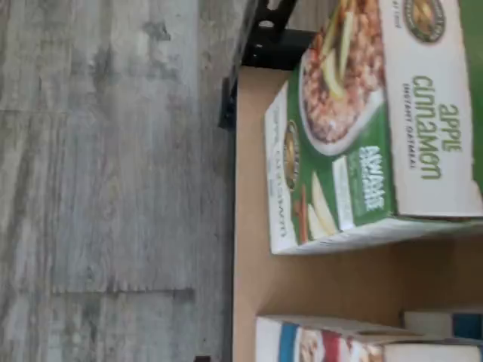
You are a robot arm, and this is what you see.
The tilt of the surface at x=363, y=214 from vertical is 3°.
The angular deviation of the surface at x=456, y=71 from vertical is 84°.
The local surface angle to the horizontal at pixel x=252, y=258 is 0°.
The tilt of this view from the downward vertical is 16°.
